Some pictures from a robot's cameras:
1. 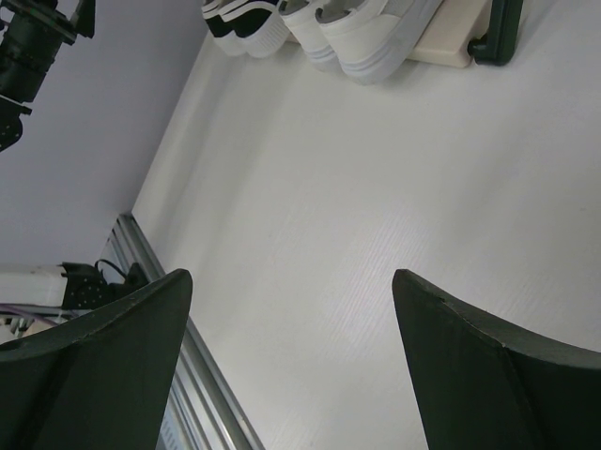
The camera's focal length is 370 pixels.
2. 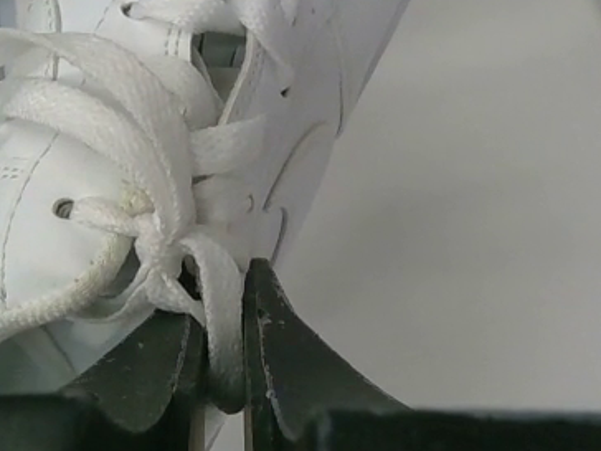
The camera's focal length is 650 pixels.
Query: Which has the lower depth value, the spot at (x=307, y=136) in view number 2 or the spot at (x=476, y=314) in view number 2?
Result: the spot at (x=307, y=136) in view number 2
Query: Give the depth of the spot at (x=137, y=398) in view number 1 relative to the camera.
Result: 9.9 centimetres
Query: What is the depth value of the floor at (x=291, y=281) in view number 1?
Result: 44.1 centimetres
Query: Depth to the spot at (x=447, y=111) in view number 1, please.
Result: 34.3 centimetres
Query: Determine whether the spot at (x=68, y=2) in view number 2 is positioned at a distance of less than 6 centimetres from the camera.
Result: no
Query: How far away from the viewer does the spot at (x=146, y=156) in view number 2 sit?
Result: 10.7 centimetres
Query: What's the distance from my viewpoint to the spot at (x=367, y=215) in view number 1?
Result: 38.3 centimetres
